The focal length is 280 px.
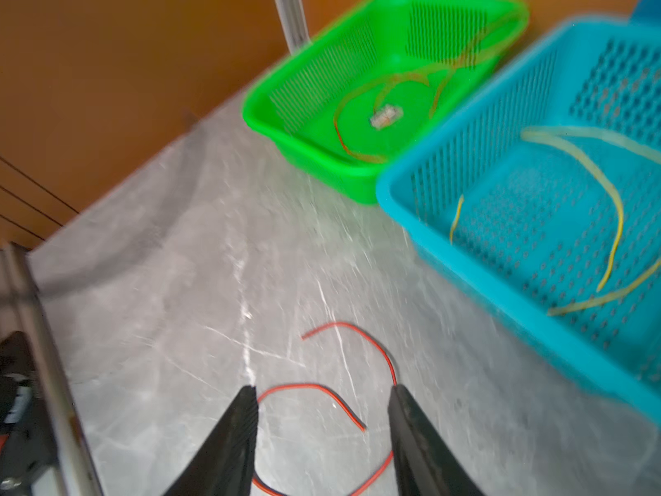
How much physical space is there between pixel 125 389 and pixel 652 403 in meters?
0.446

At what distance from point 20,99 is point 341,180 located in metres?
0.526

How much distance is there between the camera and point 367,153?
1.416ft

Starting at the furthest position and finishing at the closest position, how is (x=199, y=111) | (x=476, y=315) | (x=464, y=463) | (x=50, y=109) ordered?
(x=199, y=111)
(x=50, y=109)
(x=476, y=315)
(x=464, y=463)

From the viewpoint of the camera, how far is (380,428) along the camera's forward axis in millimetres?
254

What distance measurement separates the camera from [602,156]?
0.345 metres

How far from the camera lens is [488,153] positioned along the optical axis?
340mm

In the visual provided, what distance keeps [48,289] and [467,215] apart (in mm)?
616

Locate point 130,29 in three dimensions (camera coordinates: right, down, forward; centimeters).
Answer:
(-35.4, -36.1, 48.1)

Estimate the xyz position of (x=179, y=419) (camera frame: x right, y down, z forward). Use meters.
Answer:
(-0.158, 0.167, 0.292)

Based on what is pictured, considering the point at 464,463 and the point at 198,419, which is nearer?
the point at 464,463

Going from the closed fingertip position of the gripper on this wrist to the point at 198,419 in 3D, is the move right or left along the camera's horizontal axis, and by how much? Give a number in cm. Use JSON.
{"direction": "left", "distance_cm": 13.7}

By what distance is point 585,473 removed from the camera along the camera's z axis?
21.5 cm

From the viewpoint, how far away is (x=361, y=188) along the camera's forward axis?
1.135 ft

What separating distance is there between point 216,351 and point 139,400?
0.096 m

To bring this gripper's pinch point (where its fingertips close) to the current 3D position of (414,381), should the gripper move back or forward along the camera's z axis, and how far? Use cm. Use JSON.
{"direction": "forward", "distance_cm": 17.1}

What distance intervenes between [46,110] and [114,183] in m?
0.151

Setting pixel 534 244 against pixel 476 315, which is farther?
pixel 534 244

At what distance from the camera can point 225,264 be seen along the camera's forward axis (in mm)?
382

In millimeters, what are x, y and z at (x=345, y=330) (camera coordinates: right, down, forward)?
(16, 83, 304)

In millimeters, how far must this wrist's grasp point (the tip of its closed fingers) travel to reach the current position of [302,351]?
216

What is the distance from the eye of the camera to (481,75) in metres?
0.332

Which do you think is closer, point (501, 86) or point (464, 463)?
point (464, 463)

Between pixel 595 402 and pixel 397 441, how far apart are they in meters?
0.255

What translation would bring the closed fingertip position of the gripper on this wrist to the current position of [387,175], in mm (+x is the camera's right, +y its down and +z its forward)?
(54, -112, 164)

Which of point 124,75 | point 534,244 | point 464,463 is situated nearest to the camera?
point 464,463

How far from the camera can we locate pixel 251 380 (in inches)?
11.72
